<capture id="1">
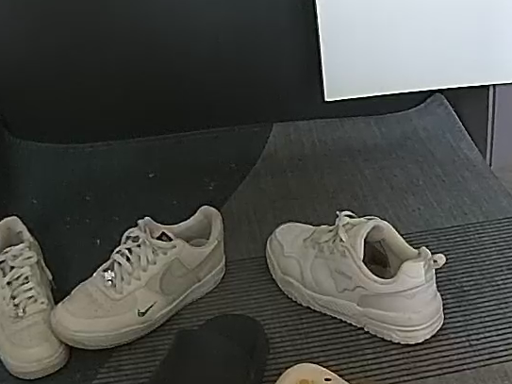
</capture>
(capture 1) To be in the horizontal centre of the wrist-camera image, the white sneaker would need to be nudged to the left.
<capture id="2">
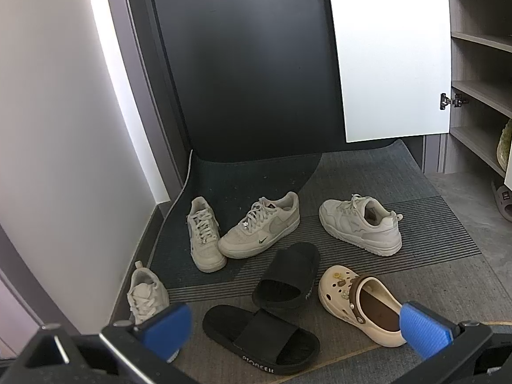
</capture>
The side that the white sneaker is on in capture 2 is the right.
